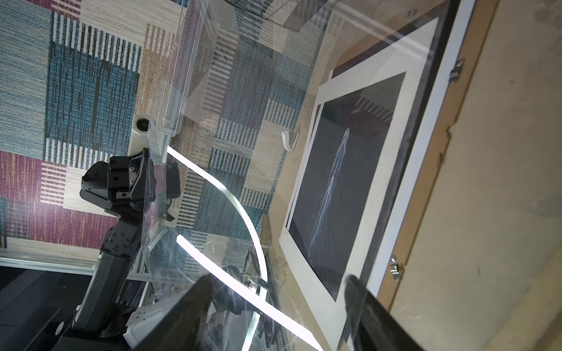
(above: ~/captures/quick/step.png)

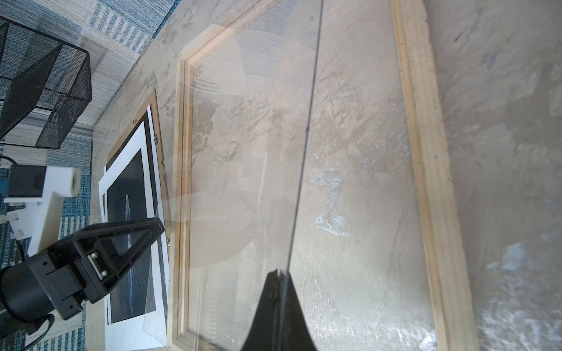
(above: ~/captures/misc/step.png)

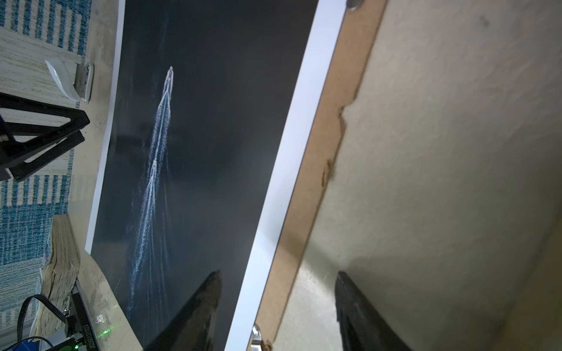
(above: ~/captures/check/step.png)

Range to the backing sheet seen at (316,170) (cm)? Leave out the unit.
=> 10.6
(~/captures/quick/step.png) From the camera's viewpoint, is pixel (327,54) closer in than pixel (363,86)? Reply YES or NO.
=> NO
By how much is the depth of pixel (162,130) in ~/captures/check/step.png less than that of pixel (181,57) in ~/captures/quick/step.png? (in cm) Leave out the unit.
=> 40.0
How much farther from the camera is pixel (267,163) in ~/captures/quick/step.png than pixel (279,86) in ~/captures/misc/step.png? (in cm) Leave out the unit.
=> 52.9
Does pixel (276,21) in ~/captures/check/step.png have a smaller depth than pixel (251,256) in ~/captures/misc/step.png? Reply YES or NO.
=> YES
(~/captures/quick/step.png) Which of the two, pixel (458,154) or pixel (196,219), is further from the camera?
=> pixel (196,219)
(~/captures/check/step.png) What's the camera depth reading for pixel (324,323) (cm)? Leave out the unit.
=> 10.5
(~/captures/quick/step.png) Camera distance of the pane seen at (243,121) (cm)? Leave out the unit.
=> 70.5
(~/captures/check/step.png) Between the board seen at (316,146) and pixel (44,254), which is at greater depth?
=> pixel (44,254)
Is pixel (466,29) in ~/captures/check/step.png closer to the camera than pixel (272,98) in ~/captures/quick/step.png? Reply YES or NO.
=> YES
